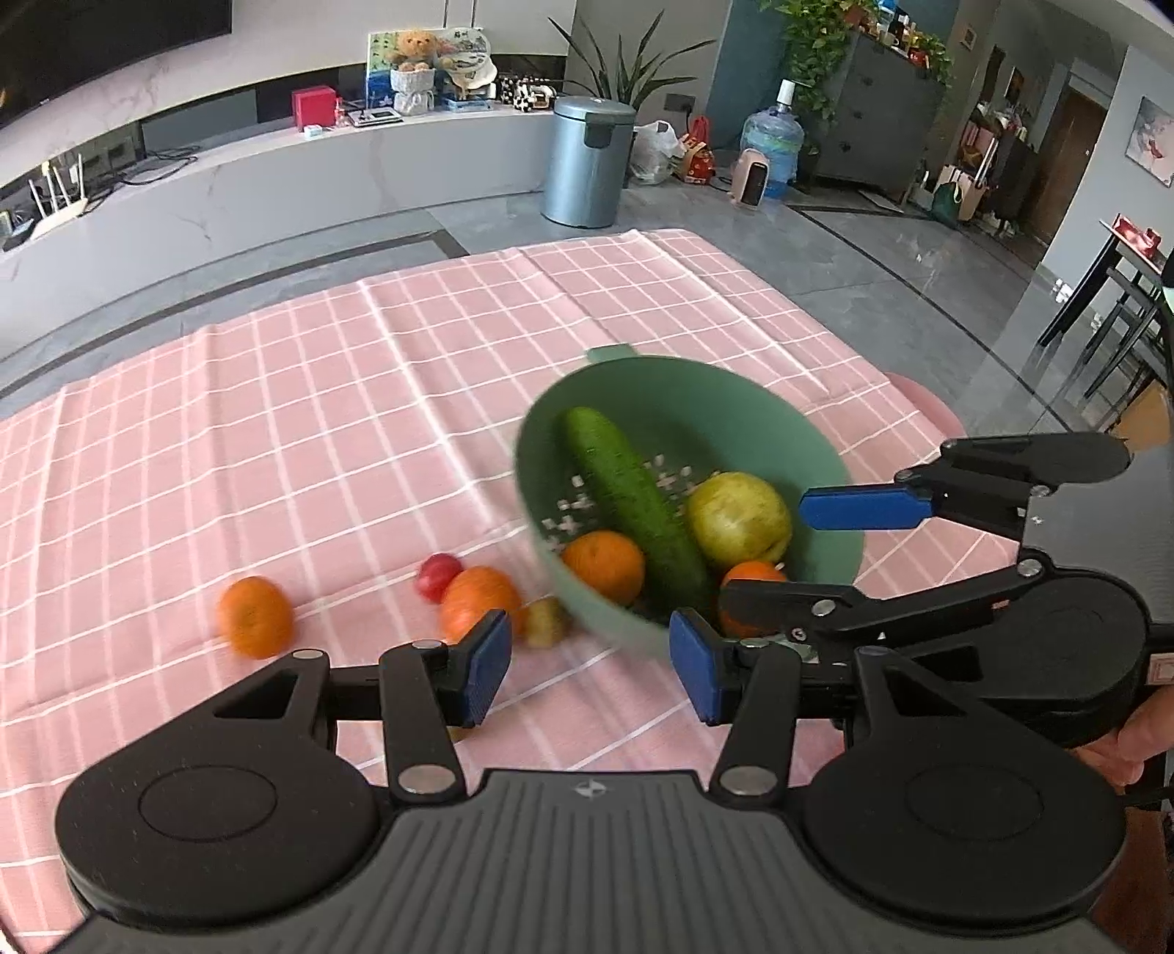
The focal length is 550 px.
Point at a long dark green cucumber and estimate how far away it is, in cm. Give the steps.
Location: (621, 485)
Endpoints: (570, 409), (705, 613)
Apparent span = sqrt((705 - 570)**2 + (613 - 409)**2) = 245 px
Real span ~ 13.8 cm
Distance from the camera = focal length * real span / apparent span = 550 * 13.8 / 245 = 31.0 cm
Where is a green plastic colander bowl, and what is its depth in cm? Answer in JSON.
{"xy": [695, 419], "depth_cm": 36.5}
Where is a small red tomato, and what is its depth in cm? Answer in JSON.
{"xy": [438, 571], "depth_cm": 28.6}
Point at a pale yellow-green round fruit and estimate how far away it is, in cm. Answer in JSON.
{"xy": [739, 518], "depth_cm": 29.3}
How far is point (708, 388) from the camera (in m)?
0.350
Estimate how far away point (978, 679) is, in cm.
9.7
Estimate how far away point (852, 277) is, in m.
1.695
